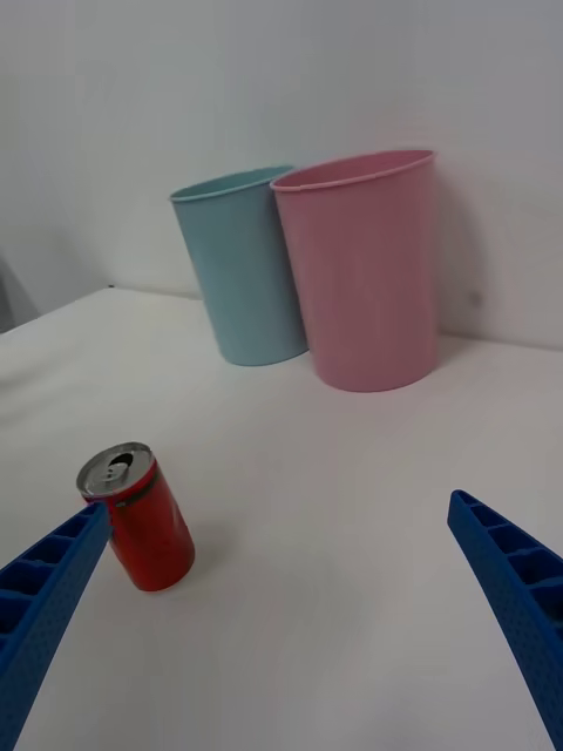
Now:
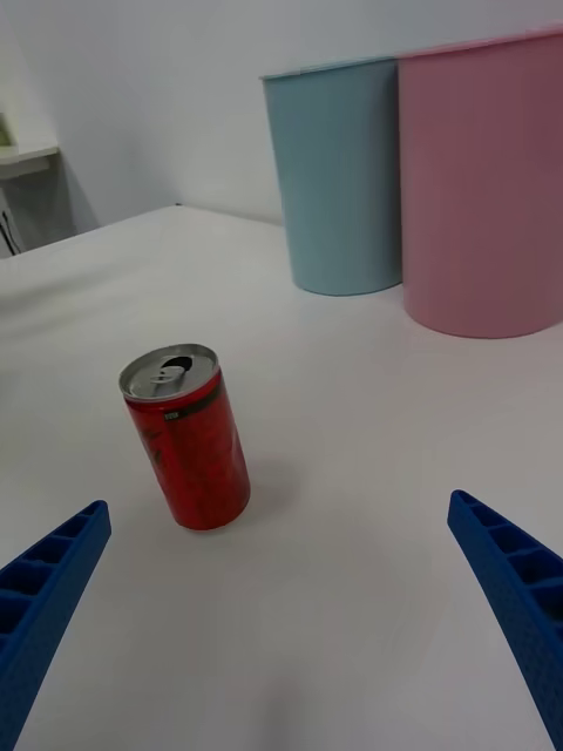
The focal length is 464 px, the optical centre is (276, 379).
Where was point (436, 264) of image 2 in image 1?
[330, 337]
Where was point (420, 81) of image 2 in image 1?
[291, 206]
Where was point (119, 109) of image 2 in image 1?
[44, 204]
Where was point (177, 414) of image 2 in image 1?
[125, 503]
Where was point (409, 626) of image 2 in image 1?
[323, 637]
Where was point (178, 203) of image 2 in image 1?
[111, 285]
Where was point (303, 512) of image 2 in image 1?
[239, 562]
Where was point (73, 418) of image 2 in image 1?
[35, 510]
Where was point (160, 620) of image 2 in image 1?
[130, 671]
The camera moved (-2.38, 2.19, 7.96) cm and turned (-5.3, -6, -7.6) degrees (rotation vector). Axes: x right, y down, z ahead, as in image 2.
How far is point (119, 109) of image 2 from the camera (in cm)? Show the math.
Match in image 1: (44, 204)
Lens distortion: small
Corrected for the turn = (44, 204) rotated by (5.3, 6, 7.6) degrees = (121, 136)
Parallax in y = 136 - 109 = 27 px
Pixels from centre = 136 - 379 = -243 px
Depth = (focal length * move down - pixels from centre * move ahead) / parallax = (464 * 2.19 - (-243) * 7.96) / 27 = (1016.16 - (-1934.28)) / 27 = 2950.44 / 27 = 109.3 cm
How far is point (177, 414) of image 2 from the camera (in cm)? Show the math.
Match in image 1: (125, 503)
Lens distortion: small
Corrected for the turn = (125, 503) rotated by (5.3, 6, 7.6) degrees = (168, 438)
Parallax in y = 438 - 414 = 24 px
Pixels from centre = 438 - 379 = 59 px
Depth = (focal length * move down - pixels from centre * move ahead) / parallax = (464 * 2.19 - 59 * 7.96) / 24 = (1016.16 - 469.64) / 24 = 546.52 / 24 = 22.8 cm
